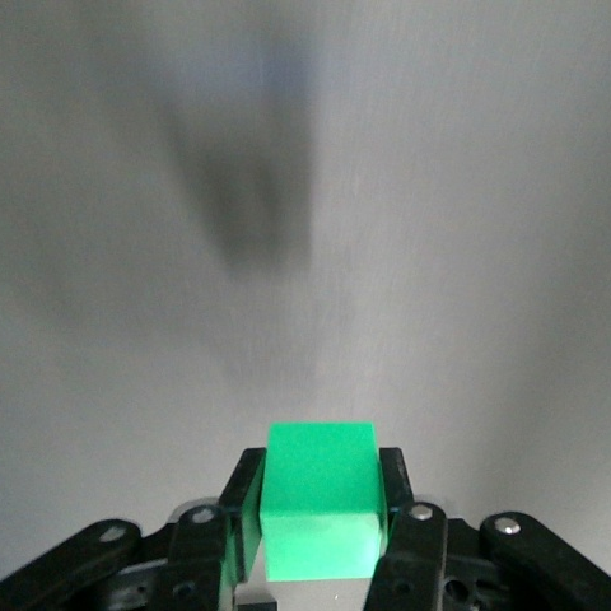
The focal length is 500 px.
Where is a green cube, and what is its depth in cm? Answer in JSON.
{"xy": [322, 500], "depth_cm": 13.8}
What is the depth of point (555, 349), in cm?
26.4
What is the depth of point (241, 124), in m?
0.177
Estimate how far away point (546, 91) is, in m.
0.184
